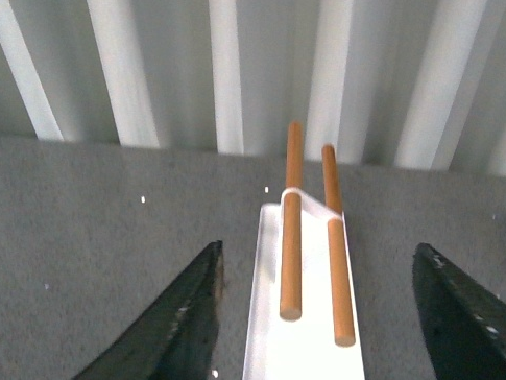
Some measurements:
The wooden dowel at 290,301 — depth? 11.0 inches.
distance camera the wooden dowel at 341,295 12.4 inches.
